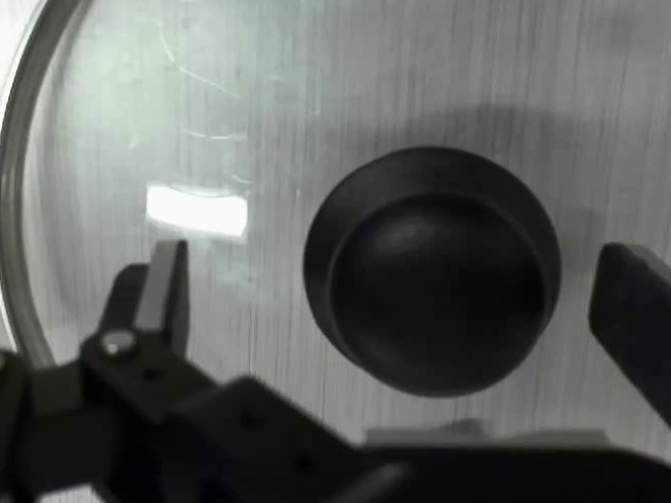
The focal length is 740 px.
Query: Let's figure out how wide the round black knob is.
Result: 53 mm
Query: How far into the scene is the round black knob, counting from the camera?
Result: 149 mm
